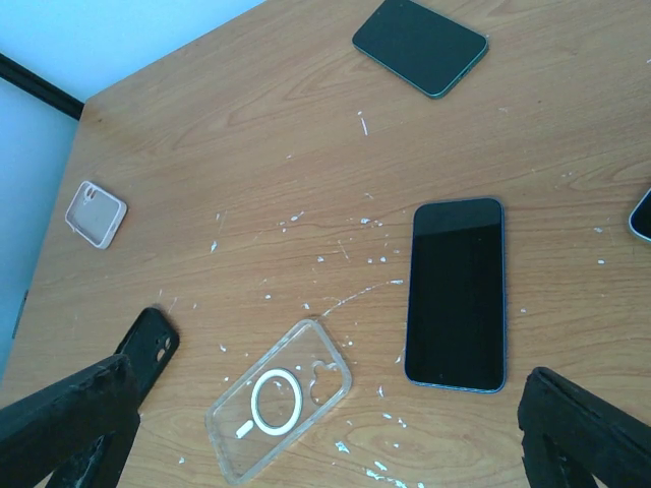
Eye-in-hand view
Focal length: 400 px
- Within the frame, could more equal-width items be lined up side by side to the left of the phone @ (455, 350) than to its right?
- Yes.
- If the picture stays fixed, which way must the frame move to put the phone in the centre, right or left?
- Right.
